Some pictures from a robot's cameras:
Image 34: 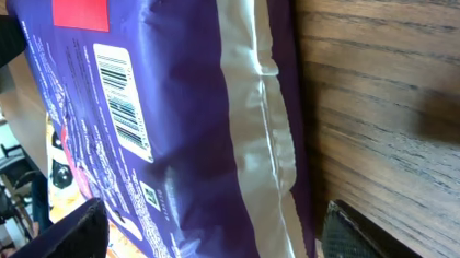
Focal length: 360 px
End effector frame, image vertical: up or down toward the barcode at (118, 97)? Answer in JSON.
{"answer": "up"}
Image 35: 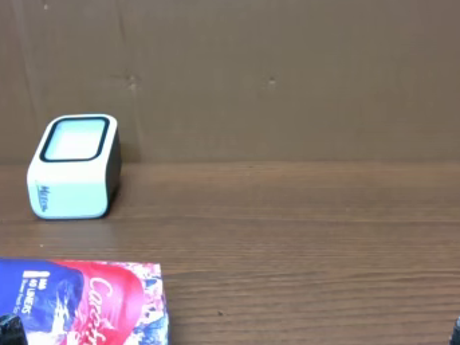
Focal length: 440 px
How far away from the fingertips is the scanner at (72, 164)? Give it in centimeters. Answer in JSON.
{"answer_cm": 44.1}
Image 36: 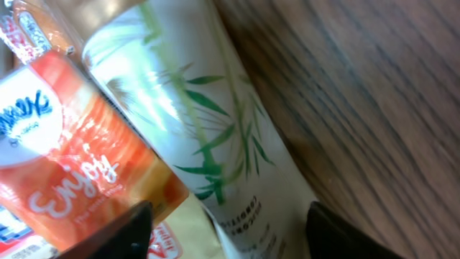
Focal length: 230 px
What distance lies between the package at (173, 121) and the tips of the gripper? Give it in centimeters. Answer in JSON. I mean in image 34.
{"answer_cm": 2.8}
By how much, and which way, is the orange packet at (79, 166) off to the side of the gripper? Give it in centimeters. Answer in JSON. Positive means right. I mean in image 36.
{"right_cm": -5.8}
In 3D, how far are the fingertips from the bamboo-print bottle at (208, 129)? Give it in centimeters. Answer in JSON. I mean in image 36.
{"answer_cm": 4.4}
